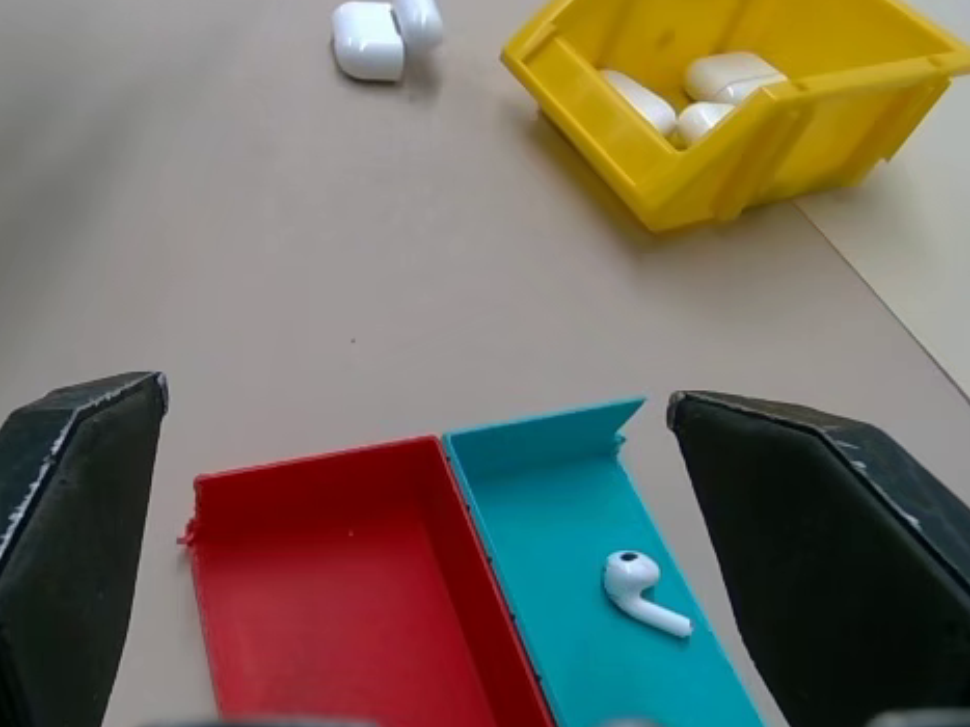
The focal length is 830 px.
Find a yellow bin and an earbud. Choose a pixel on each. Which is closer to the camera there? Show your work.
Yellow bin: pixel (757, 5), depth ≈ 42.8 cm
Earbud: pixel (632, 572), depth ≈ 23.9 cm
Depths: 23.9 < 42.8
Closer to the camera: earbud
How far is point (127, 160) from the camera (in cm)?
34.3
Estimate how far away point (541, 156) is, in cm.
38.7
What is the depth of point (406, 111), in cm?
39.6
